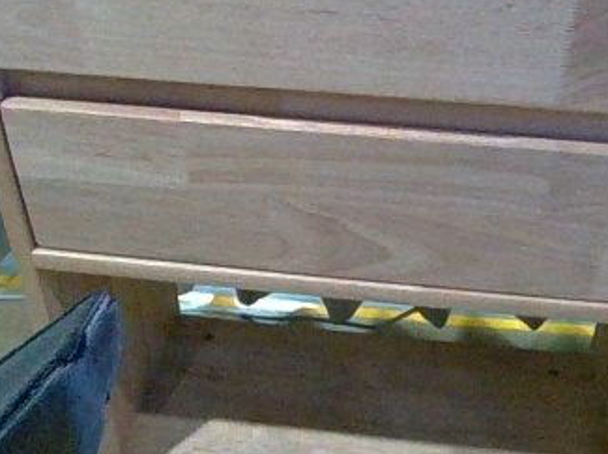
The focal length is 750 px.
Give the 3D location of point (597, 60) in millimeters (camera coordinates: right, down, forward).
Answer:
(178, -101, 436)

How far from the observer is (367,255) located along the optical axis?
555 mm

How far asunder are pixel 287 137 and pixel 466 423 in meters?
0.525

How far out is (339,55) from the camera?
46.3 centimetres

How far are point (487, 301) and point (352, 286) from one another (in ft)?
0.336

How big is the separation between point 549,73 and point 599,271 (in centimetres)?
16.5

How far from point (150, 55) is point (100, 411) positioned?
1.371ft

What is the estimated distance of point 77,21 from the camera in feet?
1.585

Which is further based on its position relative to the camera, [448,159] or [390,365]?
[390,365]

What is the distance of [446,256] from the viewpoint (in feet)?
1.786

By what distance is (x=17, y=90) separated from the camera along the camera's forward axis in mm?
539

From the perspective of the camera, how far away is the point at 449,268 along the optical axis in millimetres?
550

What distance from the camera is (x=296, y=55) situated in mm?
468

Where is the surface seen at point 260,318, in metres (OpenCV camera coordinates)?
(-0.058, 0.125, 1.054)

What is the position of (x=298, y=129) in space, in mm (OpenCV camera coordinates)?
(-3, -66, 501)

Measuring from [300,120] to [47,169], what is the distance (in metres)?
0.196

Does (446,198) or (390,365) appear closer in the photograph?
(446,198)

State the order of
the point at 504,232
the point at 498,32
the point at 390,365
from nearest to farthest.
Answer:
1. the point at 498,32
2. the point at 504,232
3. the point at 390,365

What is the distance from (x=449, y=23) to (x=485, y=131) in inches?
3.37

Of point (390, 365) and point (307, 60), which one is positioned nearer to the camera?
point (307, 60)

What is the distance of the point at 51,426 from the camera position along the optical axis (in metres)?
0.086

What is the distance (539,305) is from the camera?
55.5cm

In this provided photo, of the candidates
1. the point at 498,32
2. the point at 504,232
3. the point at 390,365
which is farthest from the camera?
the point at 390,365
